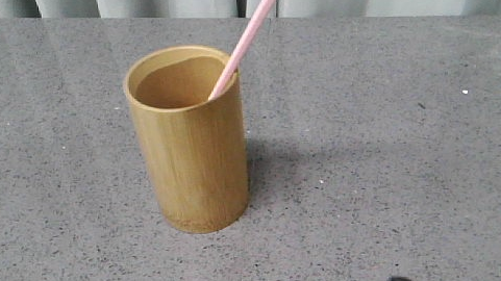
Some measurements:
To fit around the bamboo holder, the fingers should spread 0.08 m.
Looking through the camera, the bamboo holder is about 0.34 m away.
The estimated length of the bamboo holder is 0.15 m.
